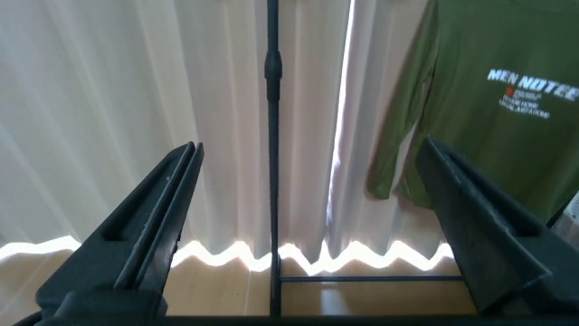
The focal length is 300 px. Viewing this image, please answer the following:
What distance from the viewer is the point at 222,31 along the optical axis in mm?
690

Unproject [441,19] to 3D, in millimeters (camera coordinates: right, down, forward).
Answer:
(322, -305, 609)

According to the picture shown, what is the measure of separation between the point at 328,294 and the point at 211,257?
48.1 cm

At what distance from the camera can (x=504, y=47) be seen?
1.794ft

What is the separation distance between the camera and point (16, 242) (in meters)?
1.185

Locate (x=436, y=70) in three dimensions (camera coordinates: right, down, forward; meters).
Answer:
(0.334, -0.212, 0.653)

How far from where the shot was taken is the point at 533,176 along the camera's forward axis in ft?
1.954

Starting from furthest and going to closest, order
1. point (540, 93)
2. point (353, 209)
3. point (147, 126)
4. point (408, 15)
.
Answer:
1. point (353, 209)
2. point (147, 126)
3. point (408, 15)
4. point (540, 93)

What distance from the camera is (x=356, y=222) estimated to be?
108.5 cm

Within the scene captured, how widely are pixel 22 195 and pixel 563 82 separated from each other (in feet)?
5.058

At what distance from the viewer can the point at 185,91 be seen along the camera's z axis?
0.750 metres

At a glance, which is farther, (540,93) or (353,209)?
(353,209)

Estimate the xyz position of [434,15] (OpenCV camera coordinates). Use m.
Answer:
(0.313, -0.317, 0.618)

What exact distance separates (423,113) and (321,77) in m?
0.270

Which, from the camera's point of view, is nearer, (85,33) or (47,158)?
(85,33)

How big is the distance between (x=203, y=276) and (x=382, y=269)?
27.15 inches

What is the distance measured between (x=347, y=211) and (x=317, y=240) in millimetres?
172

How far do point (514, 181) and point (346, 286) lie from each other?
2.197ft

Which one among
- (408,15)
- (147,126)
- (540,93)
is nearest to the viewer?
(540,93)

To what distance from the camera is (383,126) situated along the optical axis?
824mm

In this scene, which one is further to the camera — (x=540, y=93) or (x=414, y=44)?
(x=414, y=44)

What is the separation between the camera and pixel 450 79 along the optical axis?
0.640m

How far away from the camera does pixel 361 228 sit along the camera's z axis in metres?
1.110
